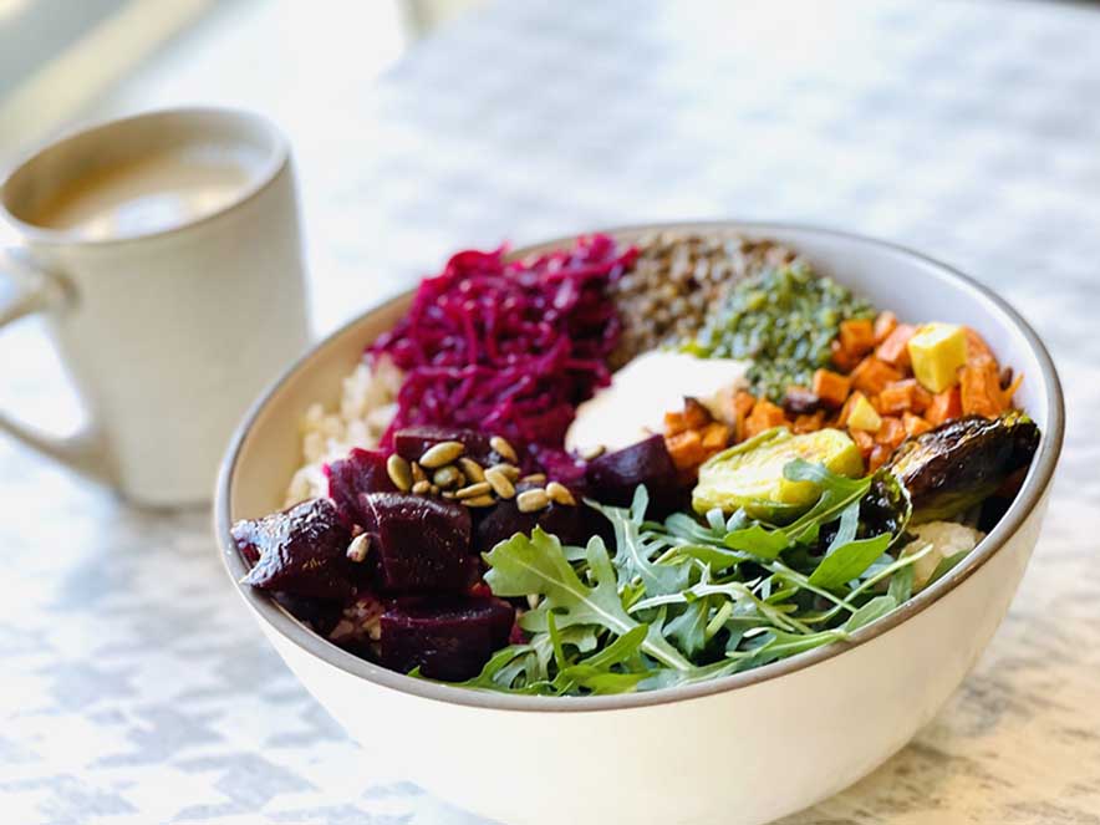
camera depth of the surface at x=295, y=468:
20.5 inches
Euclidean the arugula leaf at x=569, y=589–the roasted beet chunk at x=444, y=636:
1.1 inches
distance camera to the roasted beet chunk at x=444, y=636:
17.2 inches
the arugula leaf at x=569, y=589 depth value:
17.3 inches
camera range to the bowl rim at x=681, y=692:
15.7 inches
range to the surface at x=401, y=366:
21.4 inches
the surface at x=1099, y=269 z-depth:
24.1 inches
